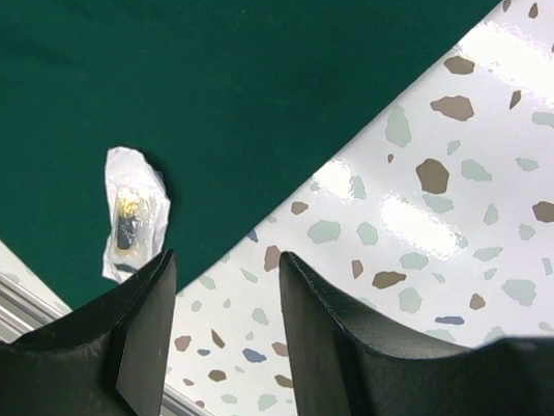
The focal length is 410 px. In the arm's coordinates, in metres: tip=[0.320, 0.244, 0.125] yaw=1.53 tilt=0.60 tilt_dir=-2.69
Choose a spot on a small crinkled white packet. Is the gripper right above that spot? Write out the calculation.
Small crinkled white packet: pixel (138, 202)
Where the gripper would land: (284, 181)
Error right in the picture ≈ -0.100 m
Error up in the picture ≈ -0.023 m
Picture right, in the arm's axes = (cos(yaw), sin(yaw)) = (cos(1.53), sin(1.53)) = (0.041, 0.999)
Picture up, in the arm's axes = (-sin(yaw), cos(yaw)) = (-0.999, 0.041)
Move = error right * picture right + error up * picture up = -0.100 * (0.041, 0.999) + (-0.023) * (-0.999, 0.041) = (0.019, -0.101) m
Goal = tip + move = (0.320, 0.244) + (0.019, -0.101) = (0.339, 0.143) m
Length of the move = sqrt(0.019^2 + (-0.101)^2) = 0.103 m
Lined up (within 0.02 m)? 0.103 >= 0.02, so no
